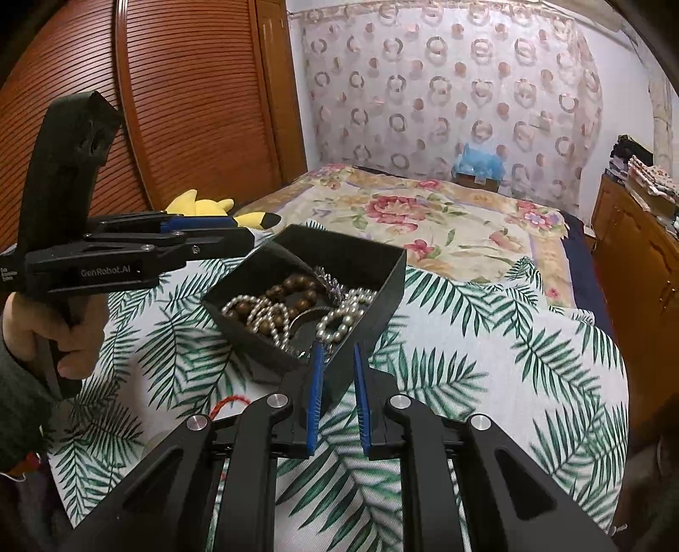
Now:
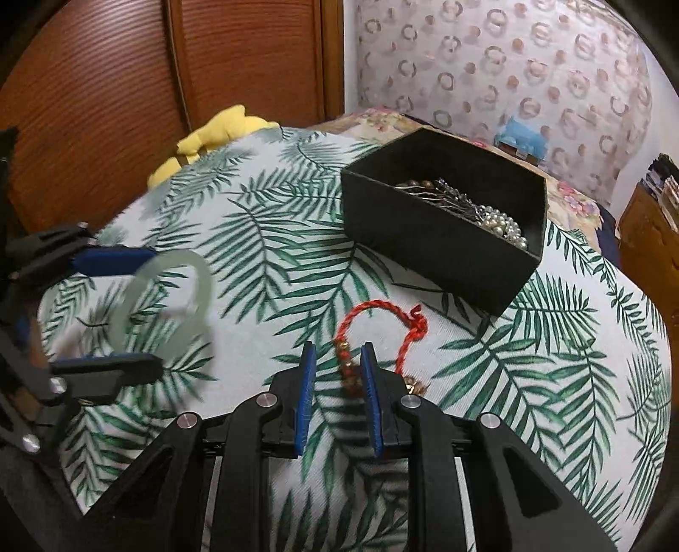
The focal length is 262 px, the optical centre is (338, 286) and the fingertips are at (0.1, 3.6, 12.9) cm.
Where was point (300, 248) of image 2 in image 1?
[197, 353]
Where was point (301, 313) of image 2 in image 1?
[190, 404]
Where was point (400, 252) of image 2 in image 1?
[260, 355]
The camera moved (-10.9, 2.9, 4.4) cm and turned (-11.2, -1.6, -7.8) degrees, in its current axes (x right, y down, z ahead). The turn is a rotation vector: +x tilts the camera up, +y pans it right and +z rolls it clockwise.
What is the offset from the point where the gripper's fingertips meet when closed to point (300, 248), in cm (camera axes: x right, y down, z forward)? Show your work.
Match in image 1: (197, 353)
Lens distortion: too large to triangulate
Depth by eye ≈ 19.0 cm
Right of the camera = (x − centre x) × depth / focal length = (300 − 338) × 19.0 / 262 = -2.8 cm
Down from the camera = (y − centre y) × depth / focal length = (248 − 286) × 19.0 / 262 = -2.8 cm
From the fingertips = (right, down, depth) − fingertips = (-2.8, -2.8, 19.0) − (0.1, 3.6, 12.9) = (-2.9, -6.4, 6.1) cm
Would closing now pinch that exact spot? no
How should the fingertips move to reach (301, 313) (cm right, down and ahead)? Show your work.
Match in image 1: (190, 404)
Lens distortion: too large to triangulate
Depth by eye ≈ 15.6 cm
Right of the camera = (x − centre x) × depth / focal length = (301 − 338) × 15.6 / 262 = -2.2 cm
Down from the camera = (y − centre y) × depth / focal length = (313 − 286) × 15.6 / 262 = 1.6 cm
From the fingertips = (right, down, depth) − fingertips = (-2.2, 1.6, 15.6) − (0.1, 3.6, 12.9) = (-2.3, -2.0, 2.7) cm
Would closing now pinch that exact spot? no
